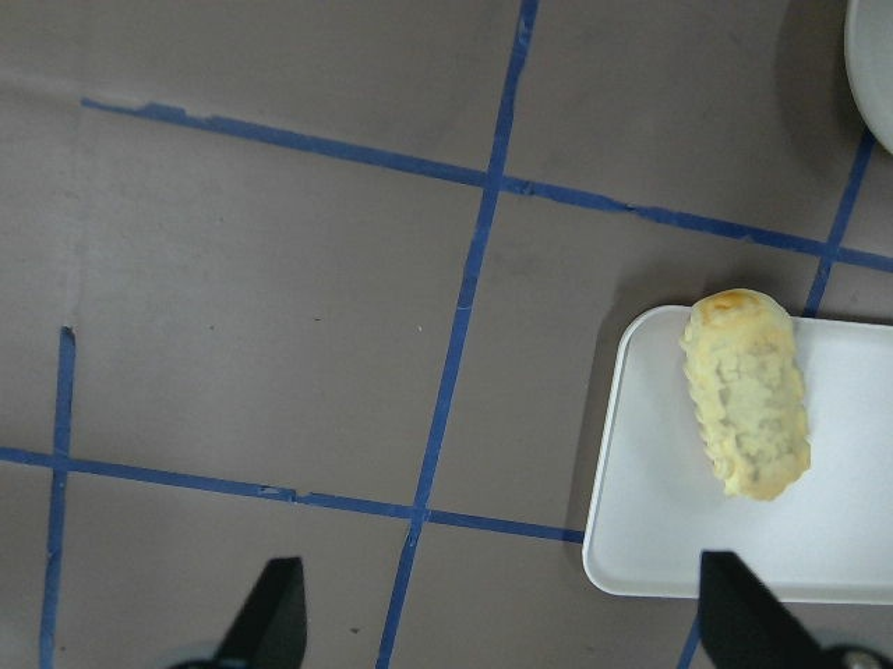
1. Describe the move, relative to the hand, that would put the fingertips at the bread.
Right: 0.171 metres, then up: 0.001 metres, then forward: 0.245 metres
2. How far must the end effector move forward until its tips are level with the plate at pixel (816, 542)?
0.318 metres
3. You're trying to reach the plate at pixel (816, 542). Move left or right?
Right
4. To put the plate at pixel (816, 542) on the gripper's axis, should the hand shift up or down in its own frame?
Down
